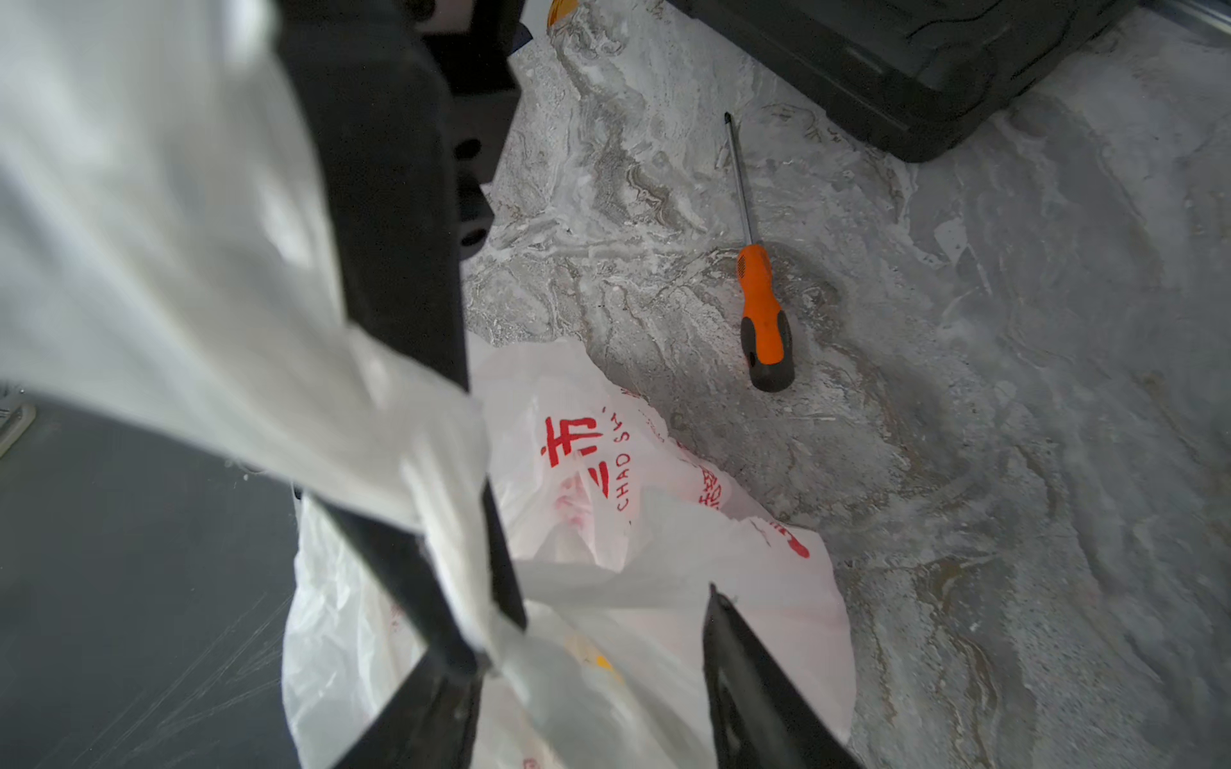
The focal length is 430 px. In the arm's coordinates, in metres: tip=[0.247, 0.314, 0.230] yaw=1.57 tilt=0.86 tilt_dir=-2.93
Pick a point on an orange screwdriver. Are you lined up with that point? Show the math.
Orange screwdriver: pixel (763, 312)
Spot straight below the gripper: (674, 578)
Gap right in the picture ~ 0.073 m
Gap up in the picture ~ 0.163 m
Picture right, in the arm's axes = (cos(yaw), sin(yaw)) = (cos(1.57), sin(1.57)) = (0.001, 1.000)
Picture up, in the arm's axes = (-sin(yaw), cos(yaw)) = (-1.000, 0.001)
Move = gap right * picture right + gap up * picture up = 0.073 * (0.001, 1.000) + 0.163 * (-1.000, 0.001) = (-0.163, 0.073) m
Target = tip + move = (0.247, 0.314) + (-0.163, 0.073) = (0.084, 0.387) m
Distance to move = sqrt((-0.163)**2 + 0.073**2) = 0.179 m
Lined up (within 0.02 m)? 0.179 >= 0.02, so no
